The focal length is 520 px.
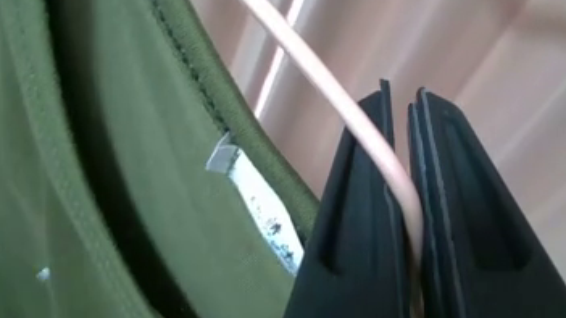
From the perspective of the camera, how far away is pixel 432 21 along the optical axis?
2.182 ft

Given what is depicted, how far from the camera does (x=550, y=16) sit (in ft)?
1.898

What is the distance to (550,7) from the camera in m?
0.572

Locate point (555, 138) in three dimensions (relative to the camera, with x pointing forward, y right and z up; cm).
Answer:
(66.9, 37.5, 2.8)

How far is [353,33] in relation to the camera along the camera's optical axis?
74.8 cm

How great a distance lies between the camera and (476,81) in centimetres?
68.1

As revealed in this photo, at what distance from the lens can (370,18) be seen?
0.721 meters

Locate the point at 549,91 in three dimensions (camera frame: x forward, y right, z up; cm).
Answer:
(63.8, 35.0, 8.9)

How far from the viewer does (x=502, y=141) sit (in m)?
0.718

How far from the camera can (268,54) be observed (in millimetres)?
882

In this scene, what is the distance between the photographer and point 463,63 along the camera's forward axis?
2.204 ft
